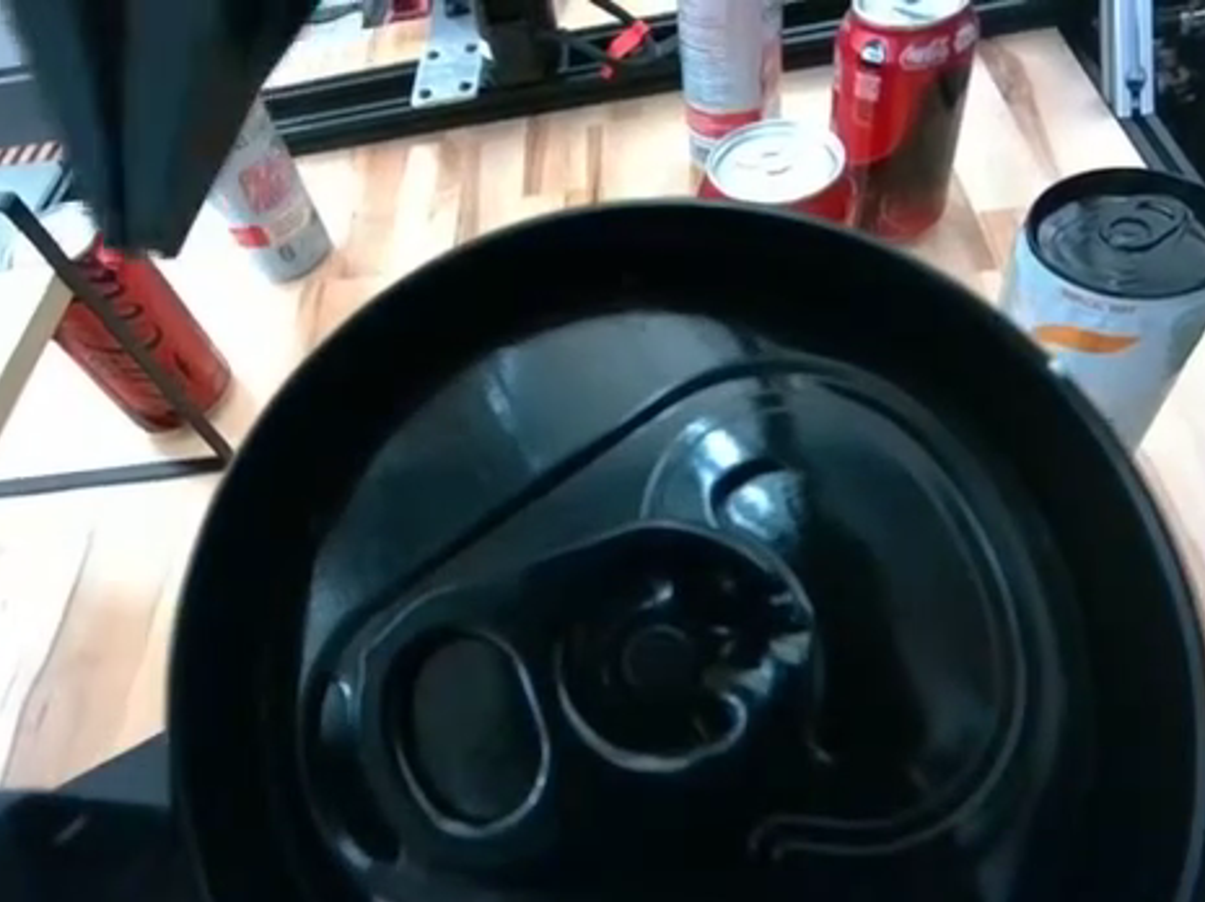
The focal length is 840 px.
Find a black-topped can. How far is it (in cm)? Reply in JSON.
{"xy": [1133, 237], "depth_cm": 24.3}
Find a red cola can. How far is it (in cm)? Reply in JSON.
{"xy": [193, 351], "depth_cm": 46.4}
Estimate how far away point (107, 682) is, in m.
0.40
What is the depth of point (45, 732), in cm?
38.9
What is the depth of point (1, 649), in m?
0.42
